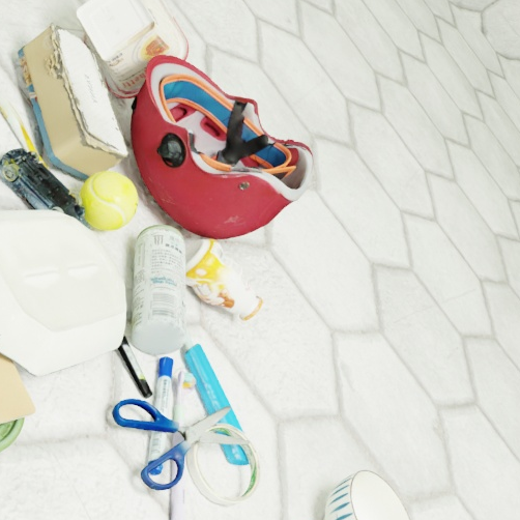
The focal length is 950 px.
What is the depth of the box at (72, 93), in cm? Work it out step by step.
Opposite edges: (43, 30), (94, 174)
Actual size across the line of sight ≈ 17.3 cm
Size in pixels = √((94 - 43)² + (174 - 30)²) = 153 px
Distance from the camera = focal length · actual size / size in pixels = 950 · 17.3 / 153 = 107.4 cm
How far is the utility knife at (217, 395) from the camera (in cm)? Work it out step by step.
Opposite edges: (188, 340), (243, 464)
Actual size across the line of sight ≈ 15.0 cm
Size in pixels = √((243 - 188)² + (464 - 340)²) = 136 px
Distance from the camera = focal length · actual size / size in pixels = 950 · 15.0 / 136 = 104.8 cm
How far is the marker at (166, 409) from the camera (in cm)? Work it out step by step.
Opposite edges: (166, 356), (155, 459)
Actual size across the line of sight ≈ 10.5 cm
Size in pixels = √((166 - 155)² + (459 - 356)²) = 104 px
Distance from the camera = focal length · actual size / size in pixels = 950 · 10.5 / 104 = 95.9 cm
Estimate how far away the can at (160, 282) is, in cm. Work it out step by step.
Opposite edges: (158, 224), (156, 356)
Actual size across the line of sight ≈ 14.4 cm
Size in pixels = √((158 - 156)² + (356 - 224)²) = 132 px
Distance from the camera = focal length · actual size / size in pixels = 950 · 14.4 / 132 = 103.6 cm
